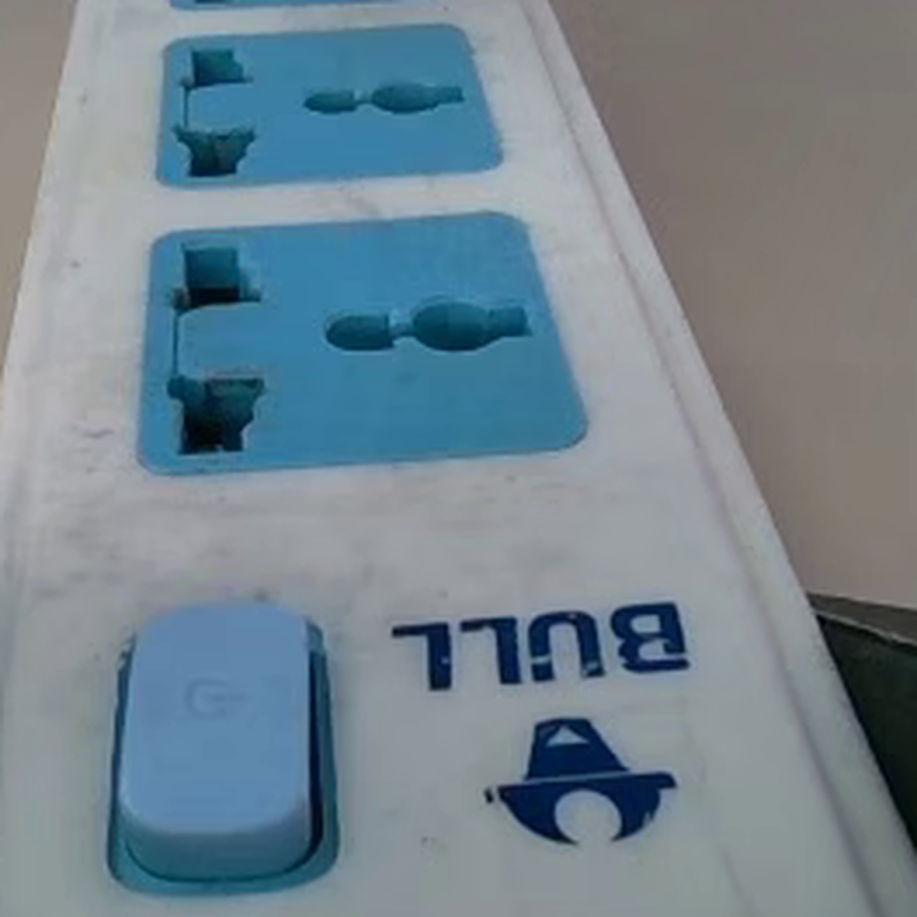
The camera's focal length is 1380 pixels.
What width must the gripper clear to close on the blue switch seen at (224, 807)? 0.011 metres.
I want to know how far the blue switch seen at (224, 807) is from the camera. 0.071 metres.
